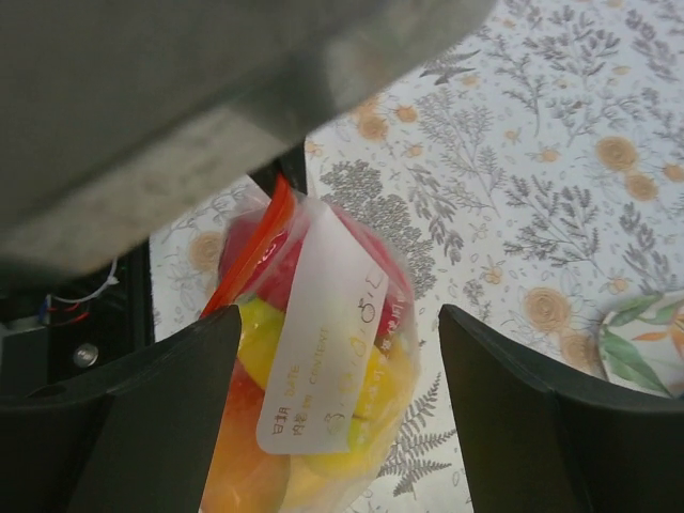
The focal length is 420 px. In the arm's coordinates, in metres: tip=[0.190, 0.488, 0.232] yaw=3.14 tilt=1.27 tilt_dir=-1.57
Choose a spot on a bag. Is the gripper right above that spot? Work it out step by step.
Bag: at (326, 369)
Spot straight below the gripper: (341, 337)
Gap right in the picture ≈ -0.006 m
Gap up in the picture ≈ -0.013 m
Picture right, in the arm's axes = (cos(yaw), sin(yaw)) = (cos(3.14), sin(3.14)) = (-1.000, 0.002)
Picture up, in the arm's axes = (-sin(yaw), cos(yaw)) = (-0.002, -1.000)
Move = gap right · picture right + gap up · picture up = -0.006 · (-1.000, 0.002) + (-0.013) · (-0.002, -1.000) = (0.006, 0.013) m
Goal = tip + move = (0.190, 0.488) + (0.006, 0.013) = (0.196, 0.501) m
Length of the move = √(0.006² + 0.013²) = 0.014 m
Lined up (within 0.02 m)? 0.014 < 0.02, so yes
